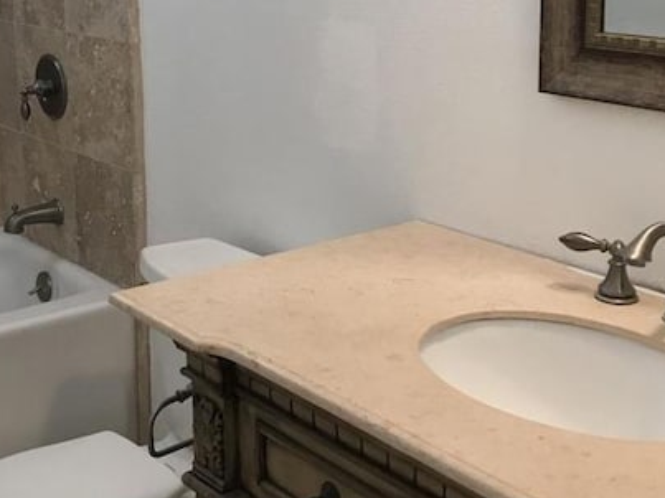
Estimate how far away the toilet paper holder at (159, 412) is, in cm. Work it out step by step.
Edge pixels: (171, 394), (170, 455)
Physical span ≈ 11.6 cm
Span in the image = sqrt((171 - 170)^2 + (455 - 394)^2) = 61 px
Focal length ≈ 1150 px
Distance = focal length * physical span / span in the image = 1150 * 11.6 / 61 = 218.7 cm
